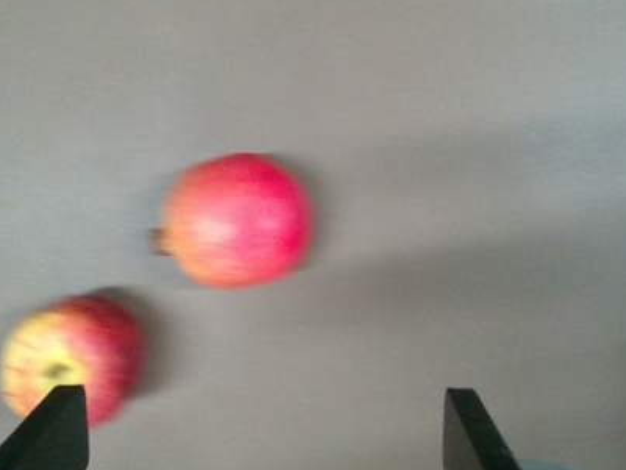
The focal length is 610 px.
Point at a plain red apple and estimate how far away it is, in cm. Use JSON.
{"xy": [85, 341], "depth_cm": 31.1}
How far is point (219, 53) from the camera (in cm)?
37.4
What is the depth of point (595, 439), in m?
0.370
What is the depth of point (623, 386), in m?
0.370
